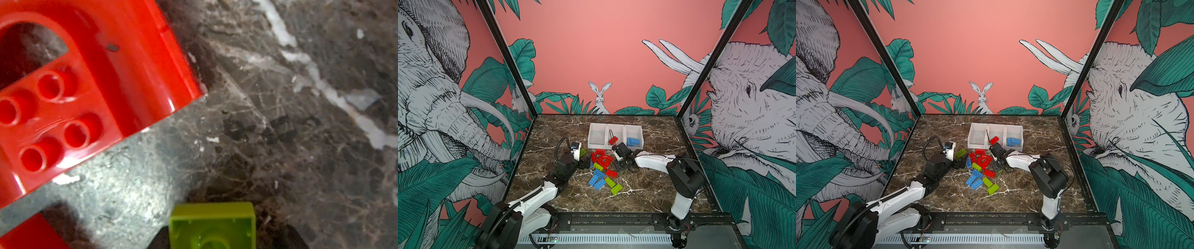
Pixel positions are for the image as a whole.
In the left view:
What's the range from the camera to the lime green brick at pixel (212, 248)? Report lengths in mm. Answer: 87
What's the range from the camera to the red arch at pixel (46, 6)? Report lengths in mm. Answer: 81
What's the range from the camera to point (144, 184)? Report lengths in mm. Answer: 100
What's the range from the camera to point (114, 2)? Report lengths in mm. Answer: 78
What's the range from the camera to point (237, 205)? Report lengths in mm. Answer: 89
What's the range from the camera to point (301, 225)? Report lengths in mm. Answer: 95
